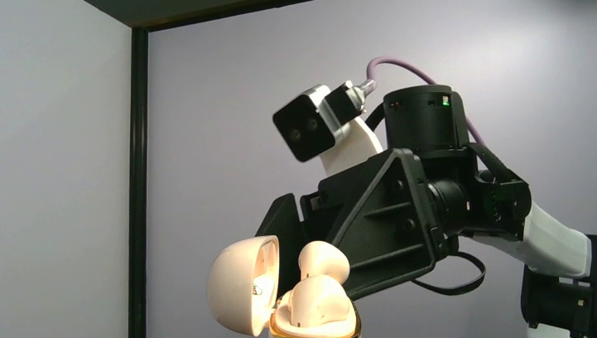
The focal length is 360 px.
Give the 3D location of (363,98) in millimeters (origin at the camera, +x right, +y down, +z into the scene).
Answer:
(44, -47, 240)

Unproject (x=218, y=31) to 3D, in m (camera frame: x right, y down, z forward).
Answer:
(-0.194, -0.333, 0.875)

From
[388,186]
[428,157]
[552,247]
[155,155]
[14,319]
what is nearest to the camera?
[388,186]

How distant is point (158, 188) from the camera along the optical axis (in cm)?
90.0

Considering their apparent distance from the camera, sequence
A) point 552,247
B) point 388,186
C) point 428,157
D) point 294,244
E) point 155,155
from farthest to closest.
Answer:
point 155,155
point 552,247
point 428,157
point 294,244
point 388,186

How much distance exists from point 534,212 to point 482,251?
332 millimetres

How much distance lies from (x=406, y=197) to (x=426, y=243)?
0.088 feet

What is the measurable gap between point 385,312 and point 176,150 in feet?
1.975

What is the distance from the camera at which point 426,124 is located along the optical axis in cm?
27.6

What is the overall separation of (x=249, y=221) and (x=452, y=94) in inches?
23.46

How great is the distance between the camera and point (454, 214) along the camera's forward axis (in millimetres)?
277

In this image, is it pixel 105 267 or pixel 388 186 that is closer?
pixel 388 186

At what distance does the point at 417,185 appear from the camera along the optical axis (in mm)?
201

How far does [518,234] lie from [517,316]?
1.401 feet

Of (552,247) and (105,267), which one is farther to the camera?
(105,267)

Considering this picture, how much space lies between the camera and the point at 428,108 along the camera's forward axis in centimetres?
27.6

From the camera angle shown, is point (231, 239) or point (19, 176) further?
point (231, 239)

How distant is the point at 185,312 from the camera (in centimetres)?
84.7

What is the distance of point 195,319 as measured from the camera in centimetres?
83.6

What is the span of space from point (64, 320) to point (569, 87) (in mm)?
1047

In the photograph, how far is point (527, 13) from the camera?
2.152 ft

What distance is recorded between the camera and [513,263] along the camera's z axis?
635 millimetres

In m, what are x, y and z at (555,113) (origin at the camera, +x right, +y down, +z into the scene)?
(0.463, -0.101, 0.627)
